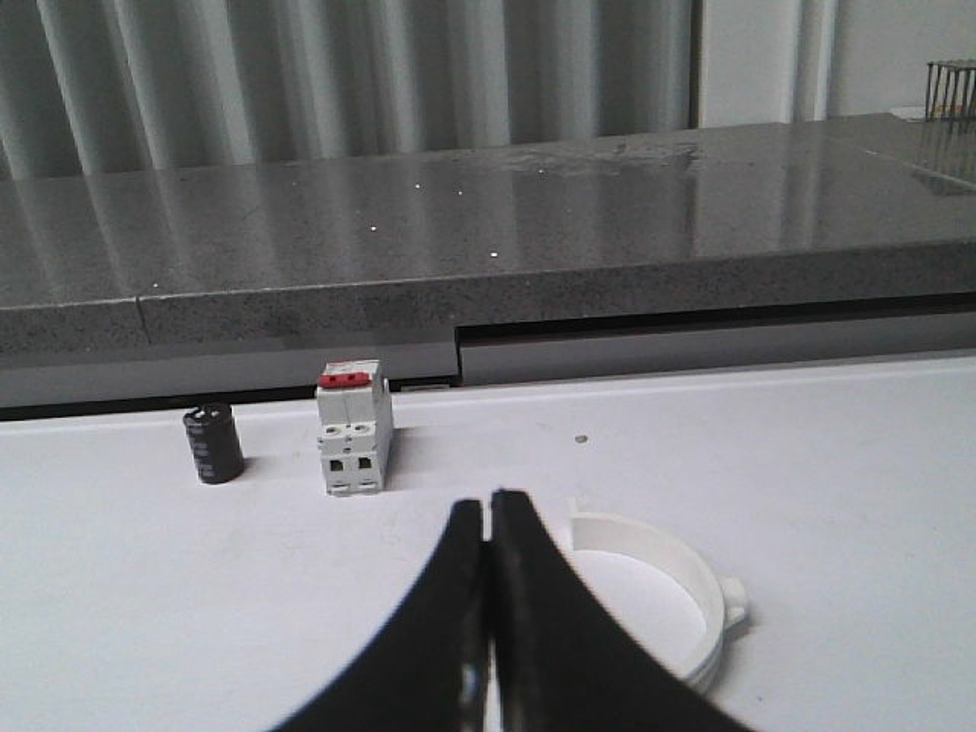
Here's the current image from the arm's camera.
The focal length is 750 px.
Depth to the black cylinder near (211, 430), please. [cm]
48.2
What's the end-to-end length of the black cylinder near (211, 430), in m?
0.054
